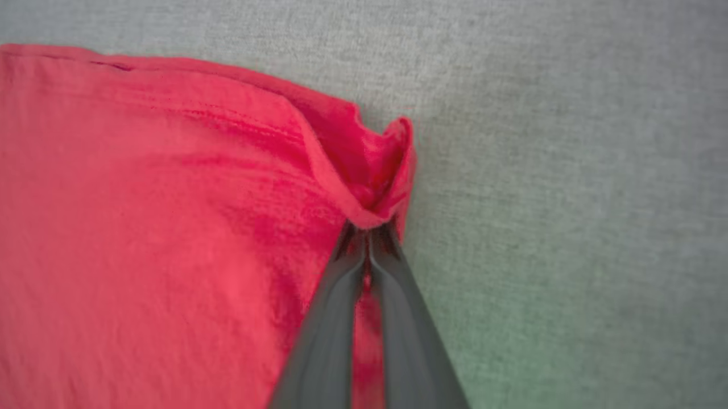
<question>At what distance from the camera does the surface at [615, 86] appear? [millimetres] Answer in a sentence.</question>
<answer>In camera coordinates, the surface at [615, 86] has a depth of 104 mm.</answer>
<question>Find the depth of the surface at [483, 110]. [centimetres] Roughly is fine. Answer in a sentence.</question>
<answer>The camera is separated from the surface at [483, 110] by 11 cm.</answer>
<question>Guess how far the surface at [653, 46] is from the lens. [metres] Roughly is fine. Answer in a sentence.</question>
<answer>From the lens, the surface at [653, 46] is about 0.10 m away.</answer>
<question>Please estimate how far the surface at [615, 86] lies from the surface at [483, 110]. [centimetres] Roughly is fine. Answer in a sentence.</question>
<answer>In the real scene, the surface at [615, 86] and the surface at [483, 110] are separated by 5 cm, point to point.</answer>
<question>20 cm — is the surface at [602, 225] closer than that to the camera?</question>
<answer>Yes.</answer>
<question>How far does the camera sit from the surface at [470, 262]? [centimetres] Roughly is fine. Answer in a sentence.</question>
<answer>The distance between the lens and the surface at [470, 262] is 11 cm.</answer>
